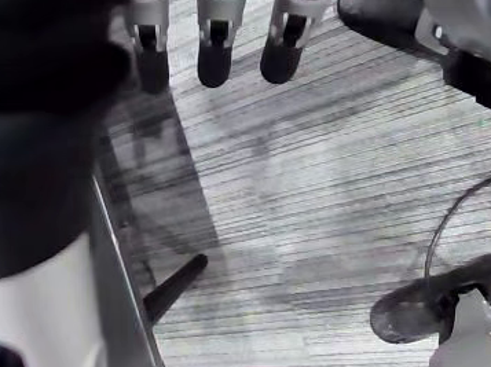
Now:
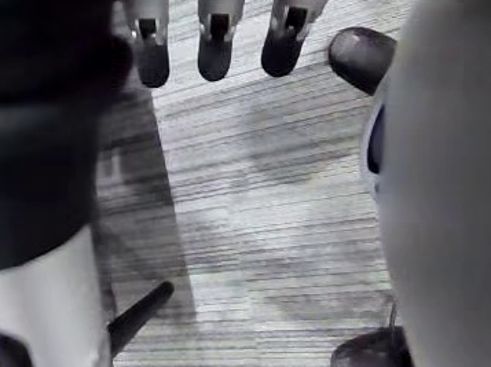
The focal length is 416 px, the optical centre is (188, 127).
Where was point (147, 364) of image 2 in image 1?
[191, 334]
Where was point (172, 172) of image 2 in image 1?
[194, 147]
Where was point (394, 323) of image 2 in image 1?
[429, 273]
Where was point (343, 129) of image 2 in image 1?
[360, 83]
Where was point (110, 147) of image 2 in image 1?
[131, 130]
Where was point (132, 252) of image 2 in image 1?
[164, 229]
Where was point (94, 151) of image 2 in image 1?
on the gripper
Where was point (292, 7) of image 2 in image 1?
on the gripper
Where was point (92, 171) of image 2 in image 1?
on the gripper
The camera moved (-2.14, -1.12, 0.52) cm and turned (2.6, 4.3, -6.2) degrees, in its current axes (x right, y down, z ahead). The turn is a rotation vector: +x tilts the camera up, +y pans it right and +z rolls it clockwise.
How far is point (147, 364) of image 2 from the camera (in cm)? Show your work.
Match in image 1: (191, 334)
Lens distortion: small
Without the rotation = (191, 334) rotated by (-2.6, -4.3, 6.2) degrees = (135, 356)
Parallax in x = 135 - 147 = -12 px
Pixels from centre = 135 - 188 = -53 px
Depth = (focal length * move right - pixels from centre * move ahead) / parallax = (416 * (-2.14) - (-53) * 0.52) / (-12) = (-890.24 - (-27.56)) / (-12) = -862.68 / (-12) = 71.9 cm
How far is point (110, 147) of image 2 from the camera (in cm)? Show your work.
Match in image 1: (131, 130)
Lens distortion: small
Without the rotation = (131, 130) rotated by (-2.6, -4.3, 6.2) degrees = (98, 141)
Parallax in x = 98 - 110 = -12 px
Pixels from centre = 98 - 188 = -90 px
Depth = (focal length * move right - pixels from centre * move ahead) / parallax = (416 * (-2.14) - (-90) * 0.52) / (-12) = (-890.24 - (-46.8)) / (-12) = -843.44 / (-12) = 70.3 cm
